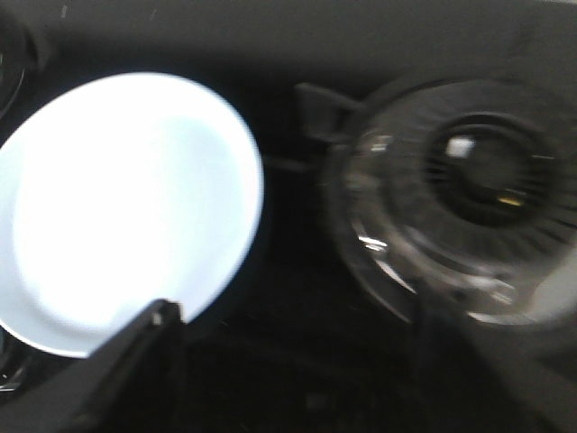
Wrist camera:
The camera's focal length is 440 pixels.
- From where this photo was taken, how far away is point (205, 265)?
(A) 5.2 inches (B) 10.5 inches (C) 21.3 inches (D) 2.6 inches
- B
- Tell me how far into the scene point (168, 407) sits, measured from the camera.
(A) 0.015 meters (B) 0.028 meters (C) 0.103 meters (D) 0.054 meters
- C
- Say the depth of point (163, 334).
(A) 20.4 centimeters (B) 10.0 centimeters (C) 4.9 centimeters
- B
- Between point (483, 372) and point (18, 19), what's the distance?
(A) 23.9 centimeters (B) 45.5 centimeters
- B
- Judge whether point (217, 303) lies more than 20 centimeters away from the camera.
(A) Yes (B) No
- A
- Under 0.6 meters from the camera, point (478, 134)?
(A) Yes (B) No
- A
